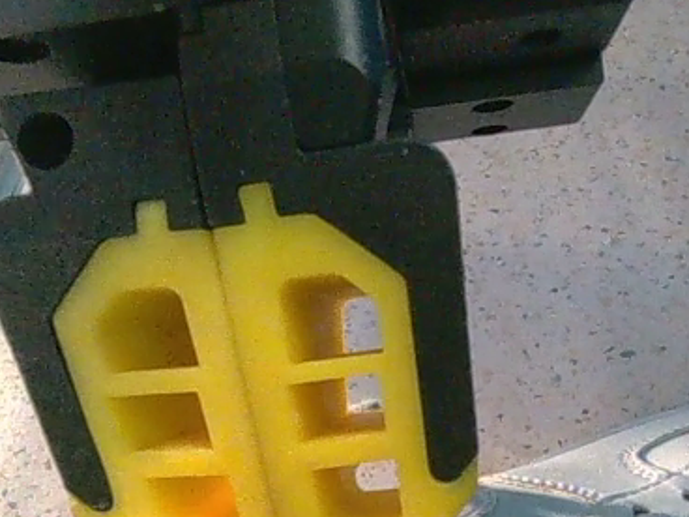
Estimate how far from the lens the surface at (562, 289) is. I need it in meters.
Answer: Its depth is about 0.290 meters.
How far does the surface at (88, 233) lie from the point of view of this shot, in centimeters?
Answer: Its depth is about 8.2 centimeters.
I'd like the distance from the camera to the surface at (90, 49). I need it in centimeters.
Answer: That's 8.2 centimeters.
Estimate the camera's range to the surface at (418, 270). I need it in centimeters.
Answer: Maybe 7.8 centimeters.
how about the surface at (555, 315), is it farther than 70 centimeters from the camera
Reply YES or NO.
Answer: NO
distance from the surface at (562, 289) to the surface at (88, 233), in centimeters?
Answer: Roughly 23.8 centimeters.
